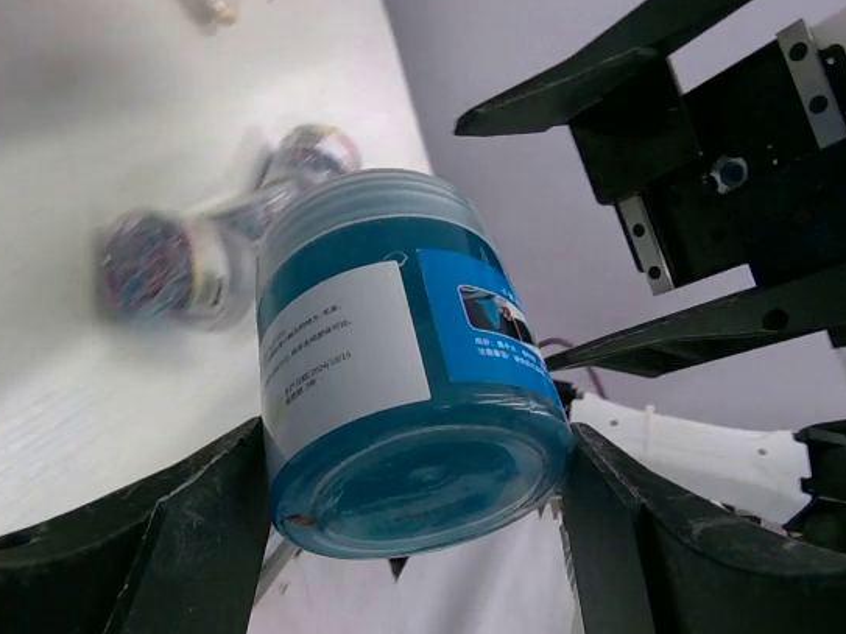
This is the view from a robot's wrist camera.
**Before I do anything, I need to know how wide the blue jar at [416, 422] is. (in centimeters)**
5.6

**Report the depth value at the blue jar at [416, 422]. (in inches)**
4.1

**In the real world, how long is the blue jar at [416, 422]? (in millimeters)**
89

